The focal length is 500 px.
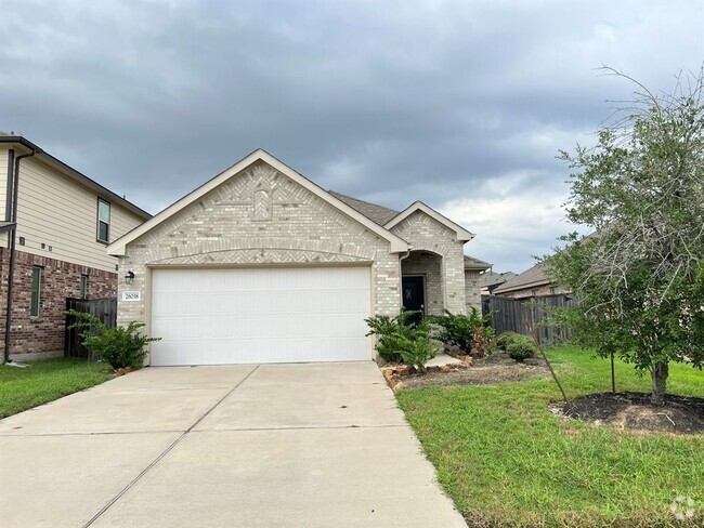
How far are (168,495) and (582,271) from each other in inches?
201

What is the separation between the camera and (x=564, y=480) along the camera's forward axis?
3.96 m

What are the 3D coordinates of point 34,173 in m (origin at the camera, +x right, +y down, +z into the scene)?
(-8.91, -2.53, 13.92)

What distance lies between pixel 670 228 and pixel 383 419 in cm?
403

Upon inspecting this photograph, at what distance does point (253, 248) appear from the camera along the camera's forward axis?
40.0 ft

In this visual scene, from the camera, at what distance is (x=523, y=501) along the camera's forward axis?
3559mm

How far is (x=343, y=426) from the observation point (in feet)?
19.7

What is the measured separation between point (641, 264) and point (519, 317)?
1037cm

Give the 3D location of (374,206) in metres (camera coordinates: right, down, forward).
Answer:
(0.89, -2.33, 19.98)

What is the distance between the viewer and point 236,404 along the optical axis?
7.49m

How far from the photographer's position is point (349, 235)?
40.7 feet

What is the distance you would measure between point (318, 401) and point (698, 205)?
18.1 ft

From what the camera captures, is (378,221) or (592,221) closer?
(592,221)

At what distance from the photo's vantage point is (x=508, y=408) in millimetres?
6492

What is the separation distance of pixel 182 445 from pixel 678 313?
556cm

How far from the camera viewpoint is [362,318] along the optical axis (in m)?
12.4

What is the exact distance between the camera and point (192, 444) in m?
5.43

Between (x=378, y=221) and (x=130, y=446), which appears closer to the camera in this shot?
(x=130, y=446)

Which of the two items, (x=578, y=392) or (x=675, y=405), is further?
(x=578, y=392)

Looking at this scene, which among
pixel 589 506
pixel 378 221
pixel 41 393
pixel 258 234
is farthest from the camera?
pixel 378 221

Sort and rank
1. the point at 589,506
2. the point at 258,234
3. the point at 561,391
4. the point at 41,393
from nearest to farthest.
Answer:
the point at 589,506 → the point at 561,391 → the point at 41,393 → the point at 258,234

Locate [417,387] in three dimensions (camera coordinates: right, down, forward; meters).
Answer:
(1.09, 2.07, 8.30)

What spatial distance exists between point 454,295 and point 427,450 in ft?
34.1
